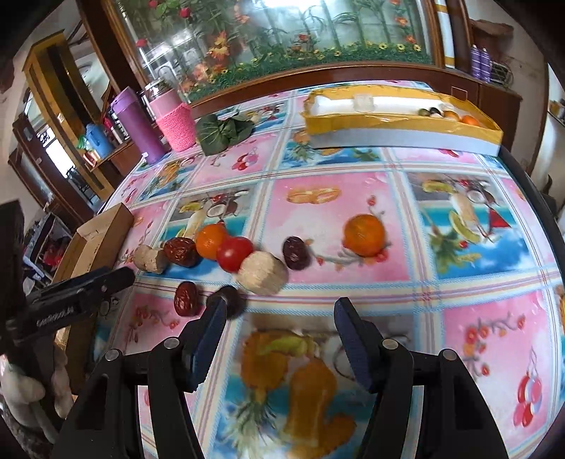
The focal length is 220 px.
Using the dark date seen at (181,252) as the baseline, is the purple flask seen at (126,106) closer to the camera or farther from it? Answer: farther
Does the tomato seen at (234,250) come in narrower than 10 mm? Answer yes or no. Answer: no
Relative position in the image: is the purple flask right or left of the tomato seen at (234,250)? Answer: left
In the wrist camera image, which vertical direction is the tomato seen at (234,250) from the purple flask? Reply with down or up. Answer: down
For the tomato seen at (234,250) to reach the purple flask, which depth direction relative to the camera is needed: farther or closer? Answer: farther
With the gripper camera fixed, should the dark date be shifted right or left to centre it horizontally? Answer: right
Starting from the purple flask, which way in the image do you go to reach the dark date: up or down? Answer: down
